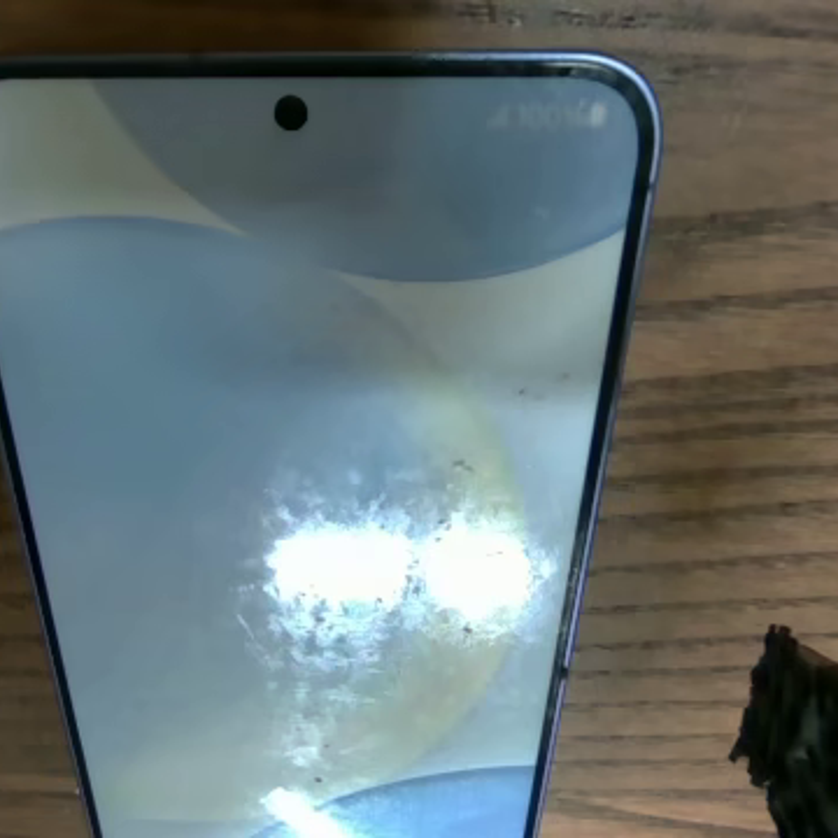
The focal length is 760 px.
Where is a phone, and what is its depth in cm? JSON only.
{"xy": [303, 245], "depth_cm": 8.3}
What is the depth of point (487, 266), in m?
0.083
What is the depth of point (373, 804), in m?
0.123
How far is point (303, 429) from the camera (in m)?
0.092
